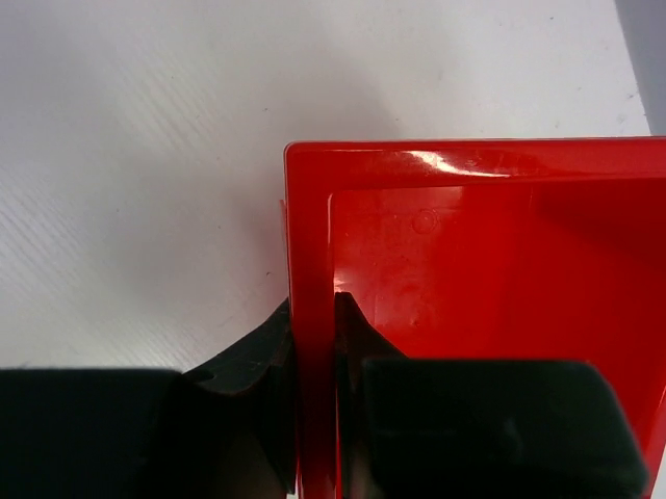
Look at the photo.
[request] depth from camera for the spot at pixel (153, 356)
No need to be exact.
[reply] Around 22 cm
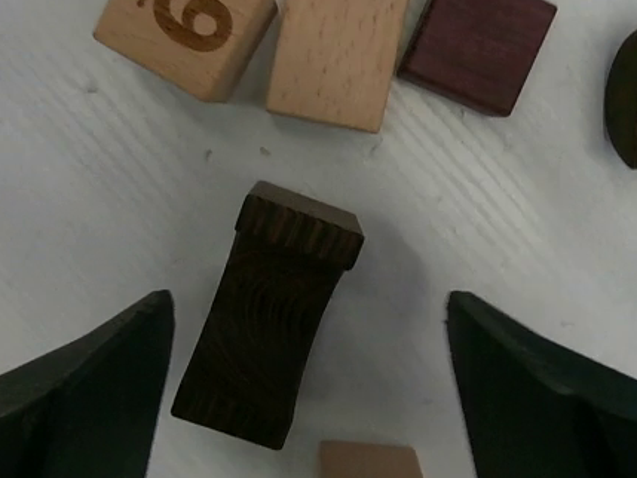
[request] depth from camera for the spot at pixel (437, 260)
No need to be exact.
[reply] Around 16 cm
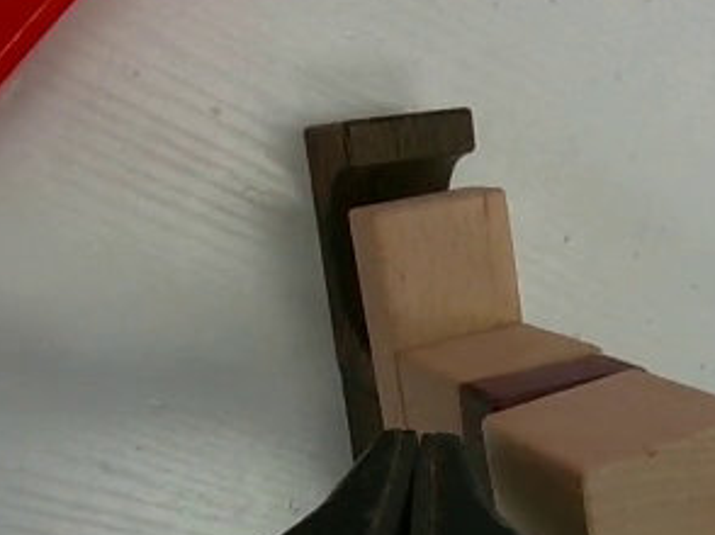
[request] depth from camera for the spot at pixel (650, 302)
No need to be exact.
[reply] Around 27 cm
